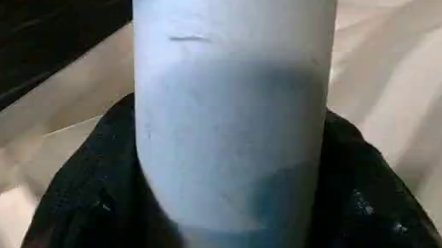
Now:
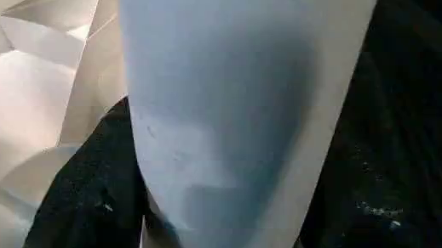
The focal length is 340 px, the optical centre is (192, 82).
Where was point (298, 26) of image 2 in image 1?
moved
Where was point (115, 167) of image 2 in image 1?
on the gripper
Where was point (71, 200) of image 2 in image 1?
on the gripper
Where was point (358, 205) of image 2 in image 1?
on the gripper
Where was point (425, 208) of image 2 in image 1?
out of view
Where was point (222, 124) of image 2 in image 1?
out of view
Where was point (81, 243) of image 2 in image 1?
on the gripper
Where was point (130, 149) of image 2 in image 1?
on the gripper
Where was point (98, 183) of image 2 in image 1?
on the gripper
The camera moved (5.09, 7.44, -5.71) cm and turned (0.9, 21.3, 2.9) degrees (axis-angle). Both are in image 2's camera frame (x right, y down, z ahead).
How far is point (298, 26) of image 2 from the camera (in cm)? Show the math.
Match in image 1: it moved, so can't triangulate
Depth by eye ≈ 4.7 cm
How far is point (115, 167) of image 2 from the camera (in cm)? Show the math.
Match in image 1: it moves with the camera, so can't triangulate
Depth by eye ≈ 7.0 cm
